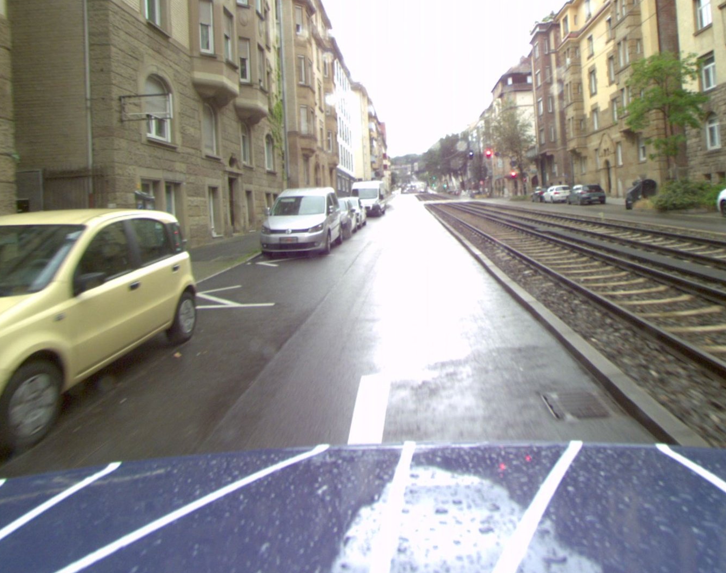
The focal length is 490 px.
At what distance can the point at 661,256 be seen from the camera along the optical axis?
9976mm

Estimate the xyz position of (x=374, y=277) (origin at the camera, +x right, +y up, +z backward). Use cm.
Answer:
(27, 23, -1010)

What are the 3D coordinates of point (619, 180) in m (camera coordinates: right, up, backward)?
(19.79, 8.04, -35.25)

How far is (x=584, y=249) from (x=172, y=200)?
38.8ft

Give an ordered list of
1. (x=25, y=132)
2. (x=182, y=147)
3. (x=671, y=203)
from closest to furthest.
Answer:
(x=25, y=132), (x=182, y=147), (x=671, y=203)

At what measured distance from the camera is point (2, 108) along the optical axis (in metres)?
8.60

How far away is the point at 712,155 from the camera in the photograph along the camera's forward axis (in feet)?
77.8

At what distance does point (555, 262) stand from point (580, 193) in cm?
2416

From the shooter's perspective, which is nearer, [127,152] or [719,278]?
[719,278]

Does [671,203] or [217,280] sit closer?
[217,280]

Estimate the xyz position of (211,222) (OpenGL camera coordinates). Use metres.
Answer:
(-5.05, 2.25, -17.11)

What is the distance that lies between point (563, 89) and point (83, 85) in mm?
47278

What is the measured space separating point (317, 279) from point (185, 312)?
14.7 ft

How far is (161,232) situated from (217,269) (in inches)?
256

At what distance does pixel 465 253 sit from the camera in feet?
41.5

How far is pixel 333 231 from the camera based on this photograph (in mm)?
14121

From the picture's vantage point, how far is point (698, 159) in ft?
82.2

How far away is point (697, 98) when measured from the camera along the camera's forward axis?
19.7 meters

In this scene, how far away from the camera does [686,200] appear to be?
19.6 meters

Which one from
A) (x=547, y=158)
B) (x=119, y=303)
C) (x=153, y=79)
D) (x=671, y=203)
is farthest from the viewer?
(x=547, y=158)

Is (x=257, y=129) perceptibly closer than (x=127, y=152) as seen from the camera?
No

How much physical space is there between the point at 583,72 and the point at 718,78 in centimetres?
1993

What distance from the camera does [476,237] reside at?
16694 mm
